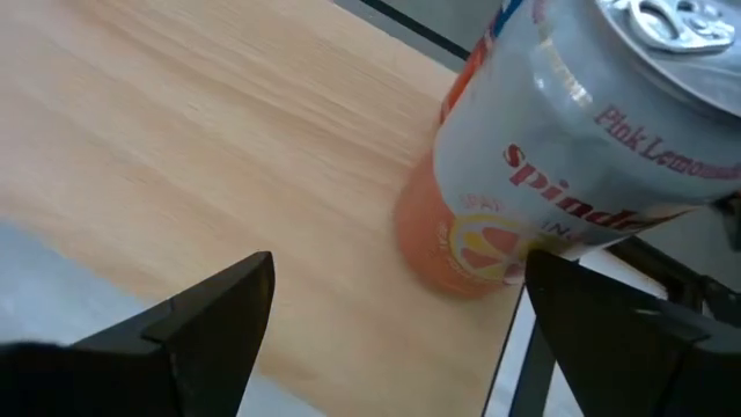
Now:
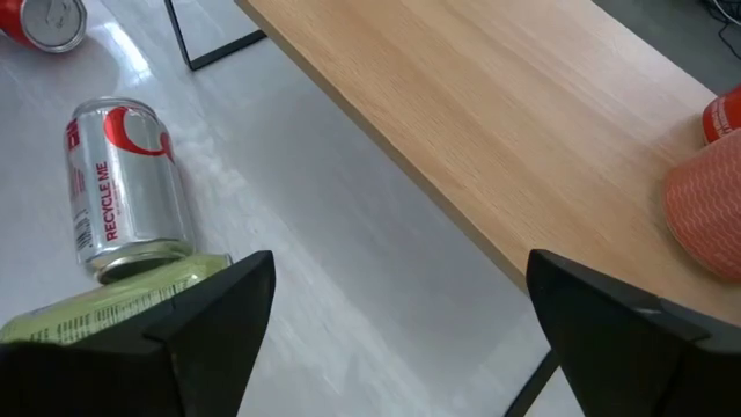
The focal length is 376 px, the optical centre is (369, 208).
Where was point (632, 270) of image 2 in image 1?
[375, 311]
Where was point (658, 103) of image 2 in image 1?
[402, 102]
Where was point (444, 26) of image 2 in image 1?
[139, 72]
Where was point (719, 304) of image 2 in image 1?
[467, 315]
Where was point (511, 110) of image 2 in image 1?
[227, 160]
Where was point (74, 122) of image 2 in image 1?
out of view
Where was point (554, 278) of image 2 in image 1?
on the gripper
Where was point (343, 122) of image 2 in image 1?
hidden
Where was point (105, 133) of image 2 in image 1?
out of view
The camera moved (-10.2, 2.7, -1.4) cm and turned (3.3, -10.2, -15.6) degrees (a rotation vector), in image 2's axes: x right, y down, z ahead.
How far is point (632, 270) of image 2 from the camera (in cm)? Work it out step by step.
Same point in image 1: (375, 311)
Lens distortion: small
With the camera's turn undone = (375, 311) rotated by (-3.3, 10.2, 15.6) degrees = (411, 343)
Shift in x = 411 - 632 = -221 px
Pixels from centre = 411 - 369 = 42 px
Depth = (focal length × move right - pixels from centre × move ahead) / shift = (376 × (-10.2) - 42 × (-1.4)) / (-221) = (-3835.2 - (-58.8)) / (-221) = -3776.4 / (-221) = 17.1 cm
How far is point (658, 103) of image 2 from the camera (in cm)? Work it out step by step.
Same point in image 1: (402, 102)
Lens distortion: small
With the camera's turn undone = (402, 102) rotated by (-3.3, 10.2, 15.6) degrees = (495, 143)
Shift in x = 495 - 658 = -163 px
Pixels from centre = 495 - 369 = 126 px
Depth = (focal length × move right - pixels from centre × move ahead) / shift = (376 × (-10.2) - 126 × (-1.4)) / (-163) = (-3835.2 - (-176.4)) / (-163) = -3658.8 / (-163) = 22.4 cm
